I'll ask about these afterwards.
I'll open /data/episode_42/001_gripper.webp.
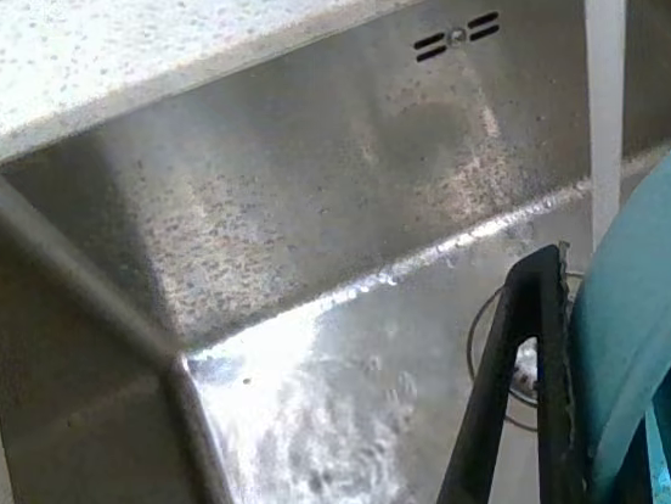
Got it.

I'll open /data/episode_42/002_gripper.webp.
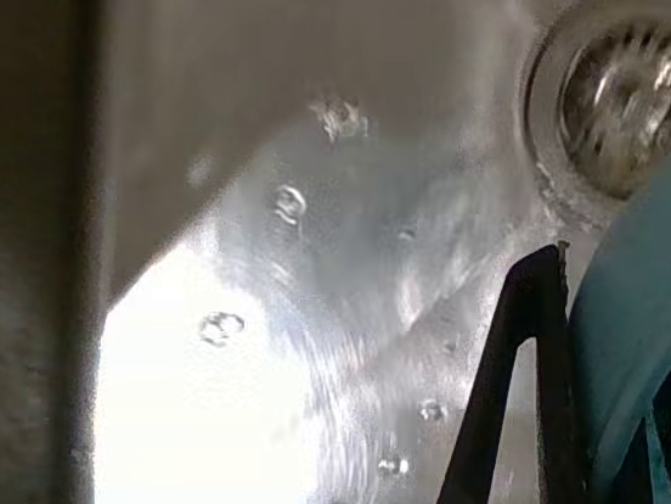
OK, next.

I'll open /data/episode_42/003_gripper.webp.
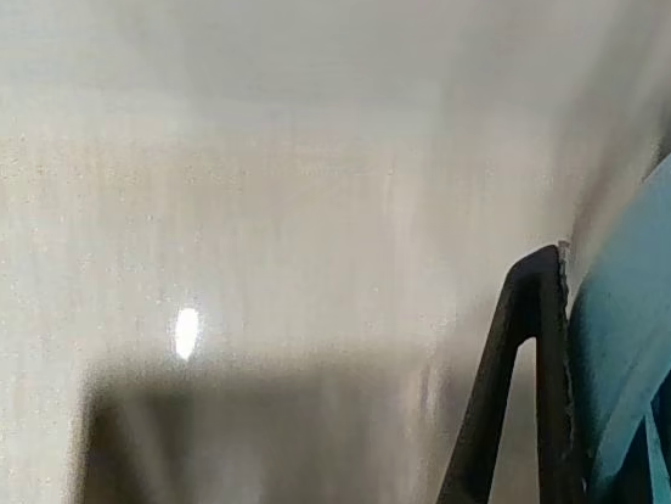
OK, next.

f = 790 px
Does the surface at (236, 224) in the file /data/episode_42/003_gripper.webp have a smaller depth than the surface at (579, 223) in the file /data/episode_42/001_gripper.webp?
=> Yes
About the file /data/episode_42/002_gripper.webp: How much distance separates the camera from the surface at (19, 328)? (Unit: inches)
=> 11.6 inches
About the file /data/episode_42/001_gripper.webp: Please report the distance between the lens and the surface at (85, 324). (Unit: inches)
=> 17.9 inches
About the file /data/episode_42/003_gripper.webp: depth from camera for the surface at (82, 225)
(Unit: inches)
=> 16.5 inches
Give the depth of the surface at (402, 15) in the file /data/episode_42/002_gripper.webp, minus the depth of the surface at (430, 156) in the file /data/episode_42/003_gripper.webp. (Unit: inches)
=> -3.4 inches
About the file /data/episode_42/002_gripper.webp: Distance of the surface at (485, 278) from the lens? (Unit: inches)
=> 14.6 inches
